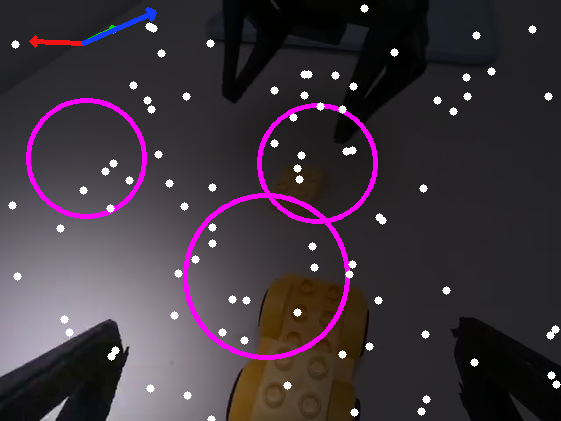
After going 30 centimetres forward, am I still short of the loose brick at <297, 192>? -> No.
